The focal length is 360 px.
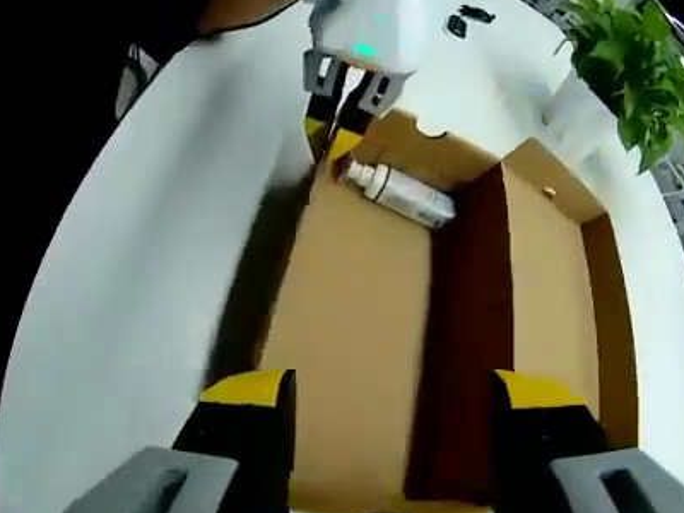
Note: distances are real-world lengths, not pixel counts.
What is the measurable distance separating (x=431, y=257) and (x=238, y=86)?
11.00 inches

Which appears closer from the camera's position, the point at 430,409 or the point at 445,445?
the point at 445,445

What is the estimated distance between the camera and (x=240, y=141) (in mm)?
329

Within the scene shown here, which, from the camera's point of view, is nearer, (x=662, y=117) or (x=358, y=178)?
(x=358, y=178)

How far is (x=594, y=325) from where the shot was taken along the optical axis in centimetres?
29.1

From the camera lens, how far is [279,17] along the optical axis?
447 mm

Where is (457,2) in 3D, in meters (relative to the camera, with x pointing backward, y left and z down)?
(-0.770, -0.307, -0.691)

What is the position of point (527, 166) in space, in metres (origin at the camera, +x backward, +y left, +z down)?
(-0.303, -0.176, -0.083)

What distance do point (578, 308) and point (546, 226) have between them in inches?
3.38

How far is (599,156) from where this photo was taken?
642mm

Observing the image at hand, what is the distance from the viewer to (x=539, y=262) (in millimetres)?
272

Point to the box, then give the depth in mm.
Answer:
[359,342], 281 mm

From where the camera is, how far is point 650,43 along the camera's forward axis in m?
0.338

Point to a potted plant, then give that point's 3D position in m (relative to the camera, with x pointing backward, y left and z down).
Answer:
(642, 69), at (-0.370, -0.483, -0.289)

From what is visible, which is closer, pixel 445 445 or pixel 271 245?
pixel 445 445

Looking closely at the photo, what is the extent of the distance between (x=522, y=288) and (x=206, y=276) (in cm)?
24.0

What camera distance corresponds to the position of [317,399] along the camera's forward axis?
0.822 feet

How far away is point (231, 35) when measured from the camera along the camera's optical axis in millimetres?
394

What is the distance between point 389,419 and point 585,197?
0.298 metres
